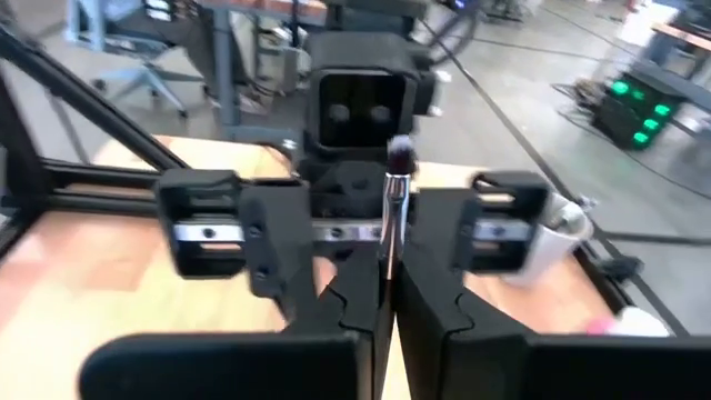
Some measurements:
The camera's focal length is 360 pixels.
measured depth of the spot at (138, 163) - 0.531 meters.
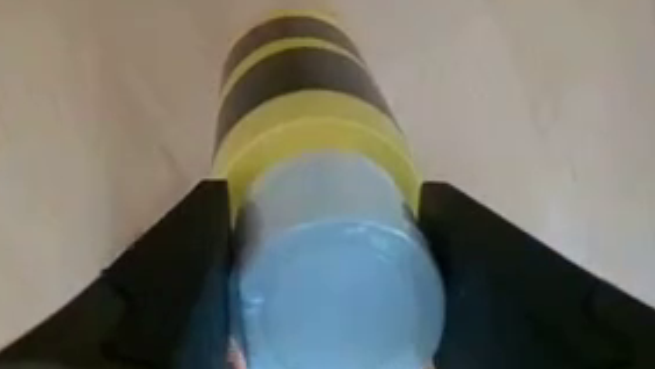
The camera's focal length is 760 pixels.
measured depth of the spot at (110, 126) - 0.198 meters.
